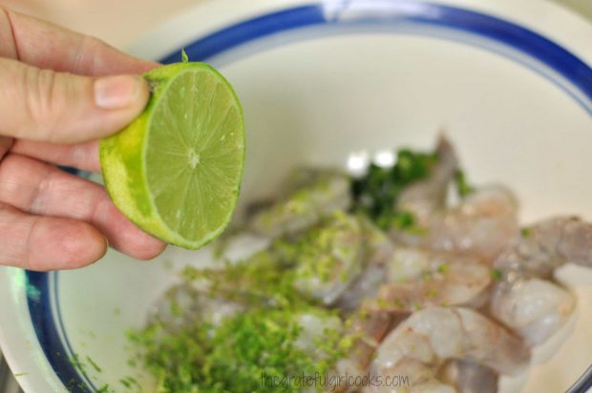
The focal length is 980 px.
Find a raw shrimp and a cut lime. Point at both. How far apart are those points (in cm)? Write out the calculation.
Raw shrimp: at (458, 220), depth: about 33.0 cm
Cut lime: at (179, 156), depth: about 25.3 cm
Gap in the image plane: about 8.7 cm
Depth gap = 33.0 - 25.3 = 7.7 cm
Total distance = sqrt(gap in the image plane^2 + depth gap^2) = sqrt(8.7^2 + 7.7^2) = 11.6 cm
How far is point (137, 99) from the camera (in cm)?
23.8
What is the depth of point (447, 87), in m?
0.349
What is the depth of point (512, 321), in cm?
29.4
